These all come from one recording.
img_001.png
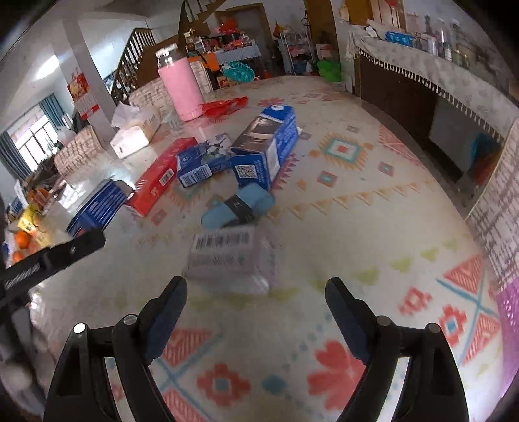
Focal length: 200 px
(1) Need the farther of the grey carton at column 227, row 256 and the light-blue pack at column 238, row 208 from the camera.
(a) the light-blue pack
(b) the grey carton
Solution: a
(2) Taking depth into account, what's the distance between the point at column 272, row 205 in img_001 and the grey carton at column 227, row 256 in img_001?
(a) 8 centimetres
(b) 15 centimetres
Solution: a
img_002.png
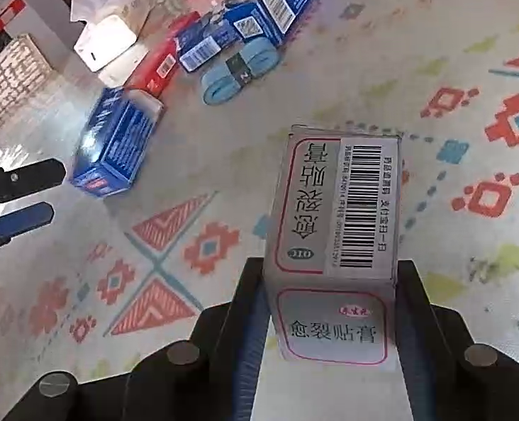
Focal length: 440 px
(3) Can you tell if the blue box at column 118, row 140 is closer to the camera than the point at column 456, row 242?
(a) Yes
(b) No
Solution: b
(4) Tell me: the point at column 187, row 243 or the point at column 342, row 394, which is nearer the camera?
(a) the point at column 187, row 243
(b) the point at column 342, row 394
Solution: b
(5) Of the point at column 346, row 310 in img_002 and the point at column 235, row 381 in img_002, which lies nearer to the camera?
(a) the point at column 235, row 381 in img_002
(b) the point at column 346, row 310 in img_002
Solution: a
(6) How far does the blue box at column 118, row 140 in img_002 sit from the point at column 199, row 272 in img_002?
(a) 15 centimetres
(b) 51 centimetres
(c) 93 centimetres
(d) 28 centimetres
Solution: a
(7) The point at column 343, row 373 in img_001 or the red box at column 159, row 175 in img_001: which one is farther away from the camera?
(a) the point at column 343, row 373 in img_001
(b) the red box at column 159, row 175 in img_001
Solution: b
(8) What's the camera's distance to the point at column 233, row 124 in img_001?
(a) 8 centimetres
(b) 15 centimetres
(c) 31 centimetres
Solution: c
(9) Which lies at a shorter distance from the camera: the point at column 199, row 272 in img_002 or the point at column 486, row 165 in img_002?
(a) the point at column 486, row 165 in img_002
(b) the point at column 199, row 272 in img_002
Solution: a
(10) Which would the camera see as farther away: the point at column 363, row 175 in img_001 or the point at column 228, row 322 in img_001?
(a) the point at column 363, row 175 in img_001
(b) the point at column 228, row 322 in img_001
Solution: a
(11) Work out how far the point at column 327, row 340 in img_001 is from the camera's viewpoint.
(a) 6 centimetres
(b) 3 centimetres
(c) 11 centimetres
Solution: c
